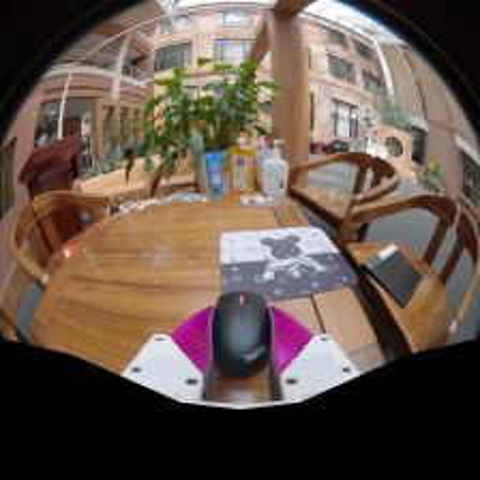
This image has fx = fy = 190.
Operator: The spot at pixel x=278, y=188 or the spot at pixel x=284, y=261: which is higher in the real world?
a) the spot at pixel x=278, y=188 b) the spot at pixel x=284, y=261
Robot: a) the spot at pixel x=278, y=188
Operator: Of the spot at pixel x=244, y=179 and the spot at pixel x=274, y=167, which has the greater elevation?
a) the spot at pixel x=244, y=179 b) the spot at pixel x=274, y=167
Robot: b) the spot at pixel x=274, y=167
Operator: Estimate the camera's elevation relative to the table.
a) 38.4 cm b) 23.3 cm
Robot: b) 23.3 cm
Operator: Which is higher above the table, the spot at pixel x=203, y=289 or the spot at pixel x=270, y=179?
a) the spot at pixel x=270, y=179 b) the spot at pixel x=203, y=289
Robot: a) the spot at pixel x=270, y=179
